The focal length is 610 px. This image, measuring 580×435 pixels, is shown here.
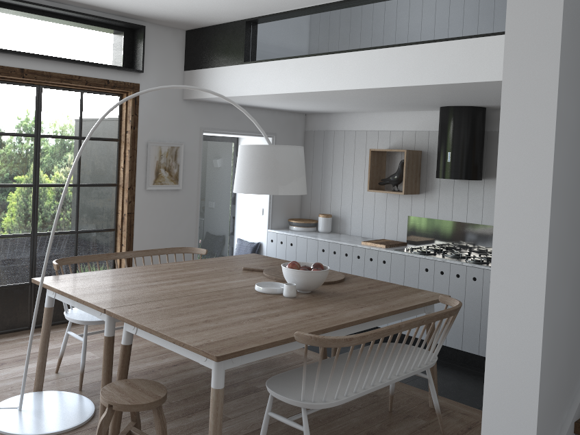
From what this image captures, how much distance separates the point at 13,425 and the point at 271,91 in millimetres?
3192

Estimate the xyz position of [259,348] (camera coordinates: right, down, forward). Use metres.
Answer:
(-0.14, 0.60, 2.83)

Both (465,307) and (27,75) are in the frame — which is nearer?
(27,75)

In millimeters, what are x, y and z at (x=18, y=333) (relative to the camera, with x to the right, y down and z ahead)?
(-2319, 1000, 5100)

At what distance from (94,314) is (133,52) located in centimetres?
306

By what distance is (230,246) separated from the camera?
7521mm

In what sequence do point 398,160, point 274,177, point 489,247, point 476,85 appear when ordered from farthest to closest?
point 398,160, point 489,247, point 476,85, point 274,177

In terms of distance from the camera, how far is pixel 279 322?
3.22 meters

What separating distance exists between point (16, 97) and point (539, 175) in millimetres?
4348

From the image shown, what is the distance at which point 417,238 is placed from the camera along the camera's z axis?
647cm

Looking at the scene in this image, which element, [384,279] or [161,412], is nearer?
[161,412]

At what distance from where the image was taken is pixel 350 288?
4.19 m

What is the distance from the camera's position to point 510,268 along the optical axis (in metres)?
2.05

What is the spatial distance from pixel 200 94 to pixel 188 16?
2.60 feet

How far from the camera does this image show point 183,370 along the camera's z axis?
179 inches

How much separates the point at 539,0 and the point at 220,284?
270 cm

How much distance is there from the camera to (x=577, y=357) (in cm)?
226

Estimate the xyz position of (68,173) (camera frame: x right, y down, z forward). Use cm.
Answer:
(-201, -39, 533)

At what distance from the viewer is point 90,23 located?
5283mm

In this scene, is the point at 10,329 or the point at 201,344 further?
the point at 10,329

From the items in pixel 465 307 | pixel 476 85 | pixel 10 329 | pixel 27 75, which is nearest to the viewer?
pixel 476 85

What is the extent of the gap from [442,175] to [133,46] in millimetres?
3185

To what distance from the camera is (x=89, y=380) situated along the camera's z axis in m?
4.22
